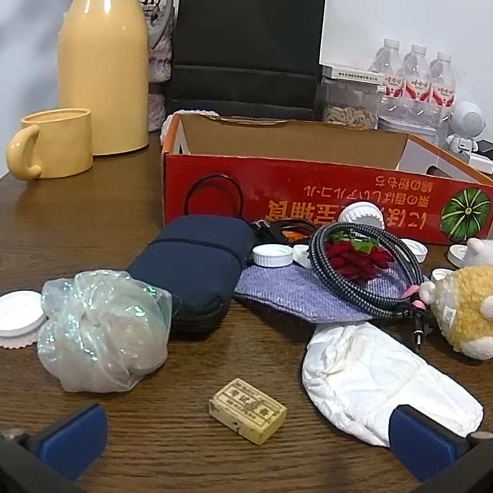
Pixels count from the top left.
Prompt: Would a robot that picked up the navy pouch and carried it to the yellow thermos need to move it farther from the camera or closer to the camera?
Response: Farther

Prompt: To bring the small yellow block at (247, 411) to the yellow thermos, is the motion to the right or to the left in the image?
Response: Left

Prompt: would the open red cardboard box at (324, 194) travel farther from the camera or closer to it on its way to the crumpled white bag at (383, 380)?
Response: Closer

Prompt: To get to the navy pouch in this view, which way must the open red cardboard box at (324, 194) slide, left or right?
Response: Left

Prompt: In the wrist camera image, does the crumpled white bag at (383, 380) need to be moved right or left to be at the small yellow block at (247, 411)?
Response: Left

